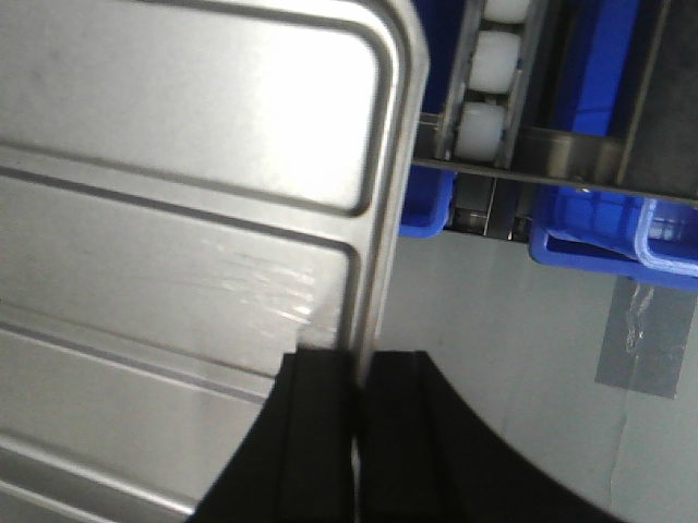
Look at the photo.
real distance the tray located at (187,218) to the surface at (305,311): 3.6 centimetres
extra depth of the tray located at (187,218) over the surface at (356,448): 3.7 centimetres
depth at the surface at (47,448): 15.2 centimetres
farther of the surface at (545,505) and the surface at (321,70): The surface at (321,70)
the surface at (286,248) depth: 12.3 centimetres
the surface at (460,484) camera range: 6.9 centimetres
